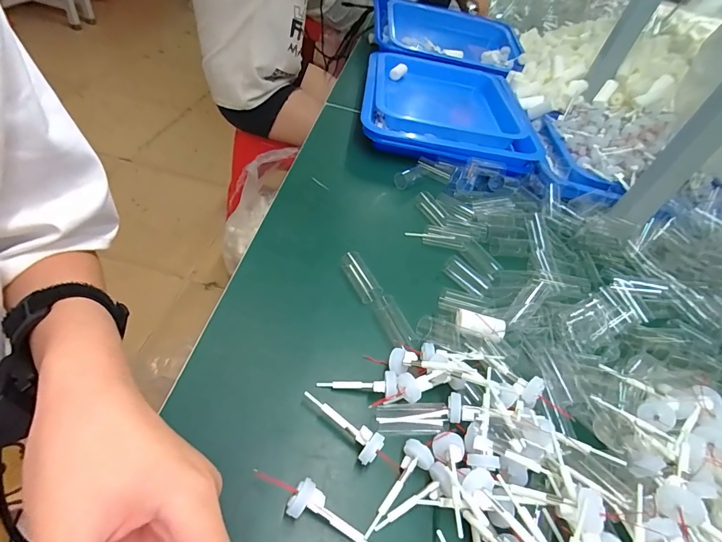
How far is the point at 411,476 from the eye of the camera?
9.71 inches

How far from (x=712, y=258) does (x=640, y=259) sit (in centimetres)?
9.4

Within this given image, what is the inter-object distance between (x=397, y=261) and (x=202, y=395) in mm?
223

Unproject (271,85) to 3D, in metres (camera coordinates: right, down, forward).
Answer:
(-0.235, -0.485, 0.973)

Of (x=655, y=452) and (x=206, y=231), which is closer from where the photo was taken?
(x=655, y=452)

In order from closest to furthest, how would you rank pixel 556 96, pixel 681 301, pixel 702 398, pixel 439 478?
1. pixel 439 478
2. pixel 702 398
3. pixel 681 301
4. pixel 556 96

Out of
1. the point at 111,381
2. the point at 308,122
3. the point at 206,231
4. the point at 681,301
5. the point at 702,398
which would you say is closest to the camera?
the point at 111,381

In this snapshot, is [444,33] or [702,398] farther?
[444,33]

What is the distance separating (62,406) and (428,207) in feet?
1.239

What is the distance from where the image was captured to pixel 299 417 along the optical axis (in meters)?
0.262

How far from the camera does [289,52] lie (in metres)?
0.943

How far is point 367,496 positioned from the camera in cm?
23.5

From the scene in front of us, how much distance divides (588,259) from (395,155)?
0.281 metres

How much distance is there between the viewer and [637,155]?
0.536 metres

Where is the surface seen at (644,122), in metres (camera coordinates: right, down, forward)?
(0.425, -0.222, 0.557)

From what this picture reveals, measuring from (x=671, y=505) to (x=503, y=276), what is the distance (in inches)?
8.61

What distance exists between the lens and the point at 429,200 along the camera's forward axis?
45.6 cm

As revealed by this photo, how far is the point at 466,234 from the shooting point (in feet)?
1.403

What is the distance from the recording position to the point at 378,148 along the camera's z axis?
1.706ft

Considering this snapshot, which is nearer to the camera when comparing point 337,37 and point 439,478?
point 439,478

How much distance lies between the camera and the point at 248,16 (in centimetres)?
86.8

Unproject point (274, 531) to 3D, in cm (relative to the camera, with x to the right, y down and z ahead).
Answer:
(-5.0, 14.9, 21.4)

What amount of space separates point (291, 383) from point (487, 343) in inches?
6.52
